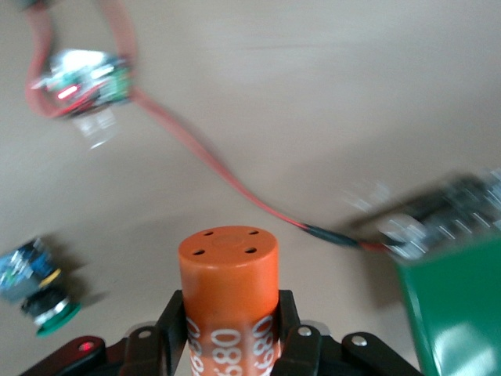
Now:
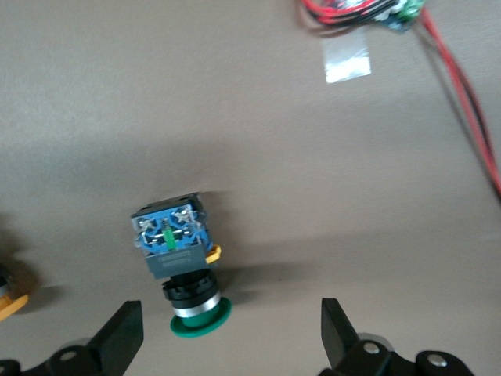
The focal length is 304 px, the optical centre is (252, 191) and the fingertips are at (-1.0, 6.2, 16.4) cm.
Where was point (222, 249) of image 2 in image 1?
[67, 270]
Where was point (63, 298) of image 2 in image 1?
out of view
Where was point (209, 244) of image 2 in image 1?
[46, 272]
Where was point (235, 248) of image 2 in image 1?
[75, 267]
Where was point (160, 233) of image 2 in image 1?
[3, 275]
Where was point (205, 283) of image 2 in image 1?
[53, 295]
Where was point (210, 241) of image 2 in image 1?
[48, 269]
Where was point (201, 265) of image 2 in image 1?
[36, 289]
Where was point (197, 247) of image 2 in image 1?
[28, 280]
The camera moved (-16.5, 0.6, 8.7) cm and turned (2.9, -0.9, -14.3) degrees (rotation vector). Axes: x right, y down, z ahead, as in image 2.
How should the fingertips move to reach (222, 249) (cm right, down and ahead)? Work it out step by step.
Match in image 1: (67, 270)
Lens distortion: small
With the camera's turn undone = (67, 270) rotated by (-2.9, 0.9, 14.3) degrees = (56, 238)
Shift in x = 56 - 222 = -166 px
Pixels from centre = 56 - 252 = -196 px
Depth = (focal length * move right - pixels from centre * move ahead) / shift = (304 * (-16.5) - (-196) * 8.7) / (-166) = (-5016 - (-1705.2)) / (-166) = -3310.8 / (-166) = 19.9 cm
Right of the camera = (x - centre x) * depth / focal length = (222 - 252) * 19.9 / 304 = -2.0 cm
Down from the camera = (y - centre y) * depth / focal length = (249 - 191) * 19.9 / 304 = 3.8 cm
Offset = (right, down, depth) - fingertips = (-2.0, 3.8, 19.9) - (-1.0, 6.2, 16.4) = (-1.0, -2.4, 3.5) cm
If I closed now, would that point be between the fingertips? no
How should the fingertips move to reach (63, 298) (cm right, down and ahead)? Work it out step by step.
Match in image 1: out of view, so can't triangulate
Depth by eye ~ 20.3 cm
Right of the camera ~ -12.8 cm
Down from the camera ~ 7.3 cm
Offset = (right, down, depth) - fingertips = (-12.8, 7.3, 20.3) - (-1.0, 6.2, 16.4) = (-11.8, 1.1, 3.9) cm
If I closed now, would that point be between the fingertips? no
